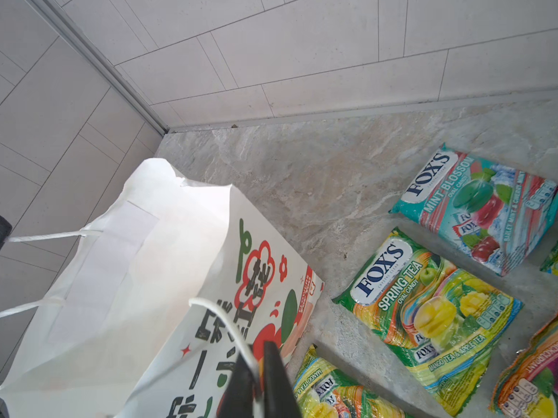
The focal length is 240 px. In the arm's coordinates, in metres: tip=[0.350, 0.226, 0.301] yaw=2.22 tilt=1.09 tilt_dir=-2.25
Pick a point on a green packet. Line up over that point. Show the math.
Green packet: pixel (439, 316)
Going straight down, the gripper lands at: (254, 356)
Gap right in the image ≈ 0.118 m
Gap up in the image ≈ 0.052 m
Image right, in the arm's axes = (cos(yaw), sin(yaw)) = (cos(2.22), sin(2.22)) = (-0.605, 0.797)
Image up, in the arm's axes = (-sin(yaw), cos(yaw)) = (-0.797, -0.605)
Move = gap right × image right + gap up × image up = 0.118 × (-0.605, 0.797) + 0.052 × (-0.797, -0.605) = (-0.113, 0.063) m
Target = tip + move = (0.350, 0.226) + (-0.113, 0.063) = (0.237, 0.289) m
Distance to move = √((-0.113)² + 0.063²) = 0.129 m
Lined up to begin with (within 0.02 m)? 0.129 ≥ 0.02, so no
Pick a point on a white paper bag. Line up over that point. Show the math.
White paper bag: pixel (121, 321)
Going straight down, the gripper lands at: (254, 356)
Gap right in the image ≈ -0.190 m
Gap up in the image ≈ 0.045 m
Image right, in the arm's axes = (cos(yaw), sin(yaw)) = (cos(2.22), sin(2.22)) = (-0.605, 0.797)
Image up, in the arm's axes = (-sin(yaw), cos(yaw)) = (-0.797, -0.605)
Move = gap right × image right + gap up × image up = -0.190 × (-0.605, 0.797) + 0.045 × (-0.797, -0.605) = (0.079, -0.179) m
Target = tip + move = (0.350, 0.226) + (0.079, -0.179) = (0.429, 0.047) m
Distance to move = √(0.079² + (-0.179)²) = 0.196 m
Lined up to begin with (within 0.02 m)? 0.196 ≥ 0.02, so no
